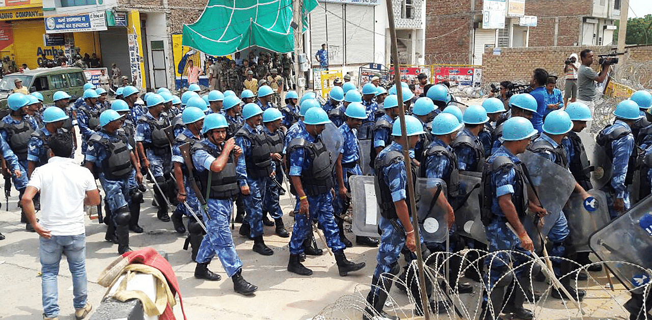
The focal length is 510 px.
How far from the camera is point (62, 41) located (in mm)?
24797

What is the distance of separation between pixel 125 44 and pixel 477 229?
23.8 meters

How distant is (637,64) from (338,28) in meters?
13.2

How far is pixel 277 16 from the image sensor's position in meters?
16.6

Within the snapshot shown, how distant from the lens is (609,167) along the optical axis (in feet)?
16.7

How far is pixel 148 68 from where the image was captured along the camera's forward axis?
2394 cm

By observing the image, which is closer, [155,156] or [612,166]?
[612,166]

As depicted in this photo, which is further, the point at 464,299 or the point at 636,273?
the point at 464,299

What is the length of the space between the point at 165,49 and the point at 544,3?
89.8 ft

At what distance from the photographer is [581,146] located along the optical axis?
4969 millimetres

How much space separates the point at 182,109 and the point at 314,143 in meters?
4.06

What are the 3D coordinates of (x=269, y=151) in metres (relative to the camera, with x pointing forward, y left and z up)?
(6.17, 0.69, 0.11)

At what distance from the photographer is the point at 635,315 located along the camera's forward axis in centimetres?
380

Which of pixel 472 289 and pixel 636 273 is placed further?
pixel 472 289

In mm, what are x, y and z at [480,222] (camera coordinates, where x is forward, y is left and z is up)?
(4629, -1408, -575)

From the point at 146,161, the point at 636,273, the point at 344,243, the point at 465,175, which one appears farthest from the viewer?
the point at 146,161

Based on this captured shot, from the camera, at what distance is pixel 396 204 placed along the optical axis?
3.98 m

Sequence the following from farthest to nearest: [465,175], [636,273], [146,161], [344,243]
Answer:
[146,161], [344,243], [465,175], [636,273]

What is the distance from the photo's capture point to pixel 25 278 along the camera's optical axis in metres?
5.52

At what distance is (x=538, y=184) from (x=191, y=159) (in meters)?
3.28

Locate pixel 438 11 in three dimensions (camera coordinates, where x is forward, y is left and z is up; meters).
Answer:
(32.25, -7.15, 9.42)

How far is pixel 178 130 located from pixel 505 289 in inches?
180

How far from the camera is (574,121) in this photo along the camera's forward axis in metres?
5.02
